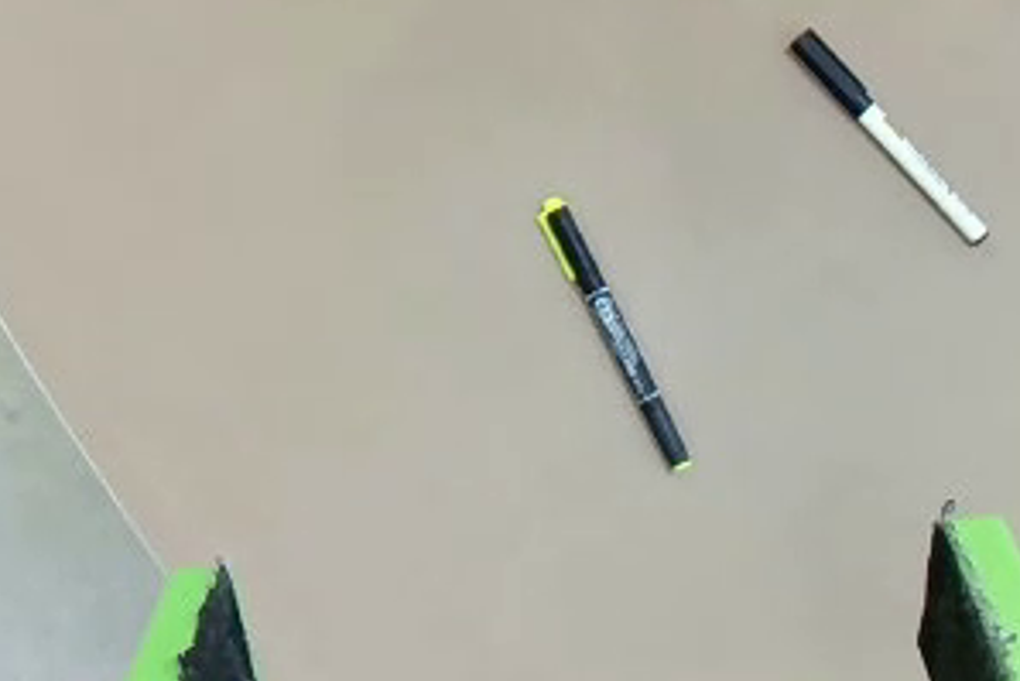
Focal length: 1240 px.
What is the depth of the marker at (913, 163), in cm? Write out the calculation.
Actual size ≈ 13.9 cm
Edge pixels: (798, 36), (984, 241)
Size in pixels = √((984 − 798)² + (241 − 36)²) = 277 px
Distance from the camera = focal length × actual size ÷ size in pixels = 1240 × 13.9 ÷ 277 = 62.2 cm
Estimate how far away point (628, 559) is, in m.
0.518
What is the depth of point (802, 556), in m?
0.527
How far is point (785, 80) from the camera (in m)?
0.602
